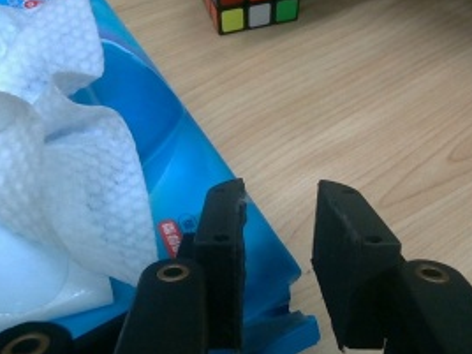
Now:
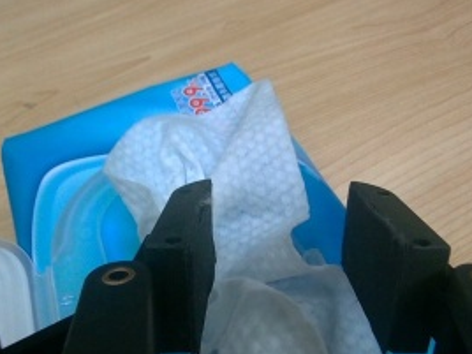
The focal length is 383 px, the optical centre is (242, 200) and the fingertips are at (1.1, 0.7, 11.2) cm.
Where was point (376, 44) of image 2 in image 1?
out of view
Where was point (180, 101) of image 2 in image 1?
[14, 2]
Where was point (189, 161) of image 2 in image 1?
out of view
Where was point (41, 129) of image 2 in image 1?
out of view
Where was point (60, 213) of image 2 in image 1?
out of view
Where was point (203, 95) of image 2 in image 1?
out of view
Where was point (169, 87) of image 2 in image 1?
out of view
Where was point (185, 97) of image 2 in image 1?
out of view
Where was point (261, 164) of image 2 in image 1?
[60, 34]
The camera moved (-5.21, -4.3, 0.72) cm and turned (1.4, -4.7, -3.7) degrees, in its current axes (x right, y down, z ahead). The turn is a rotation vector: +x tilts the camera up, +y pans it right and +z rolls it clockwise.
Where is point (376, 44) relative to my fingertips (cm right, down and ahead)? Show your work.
In image 1: out of view, so can't triangulate
Depth by eye ~ 28.5 cm
Right of the camera = (x - centre x) * depth / focal length = (376 - 242) * 28.5 / 383 = 10.0 cm
Down from the camera = (y - centre y) * depth / focal length = (44 - 200) * 28.5 / 383 = -11.6 cm
Offset = (right, down, depth) - fingertips = (10.0, -11.6, 28.5) - (1.1, 0.7, 11.2) = (8.9, -12.3, 17.3) cm
Between the fingers? no
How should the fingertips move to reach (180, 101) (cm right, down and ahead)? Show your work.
In image 1: (14, 2)
Lens distortion: small
With the camera's turn undone = (14, 2) rotated by (-1.4, 4.7, 3.7) degrees = (69, 9)
Disparity in x = 69 - 180 = -111 px
Pixels from centre = 69 - 242 = -173 px
Depth = (focal length * move right - pixels from centre * move ahead) / disparity = (383 * (-5.21) - (-173) * 0.72) / (-111) = (-1995.43 - (-124.56)) / (-111) = -1870.87 / (-111) = 16.9 cm
Right of the camera = (x - centre x) * depth / focal length = (180 - 242) * 16.9 / 383 = -2.7 cm
Down from the camera = (y - centre y) * depth / focal length = (101 - 200) * 16.9 / 383 = -4.4 cm
Offset = (right, down, depth) - fingertips = (-2.7, -4.4, 16.9) - (1.1, 0.7, 11.2) = (-3.8, -5.1, 5.7) cm
Between the fingers? no
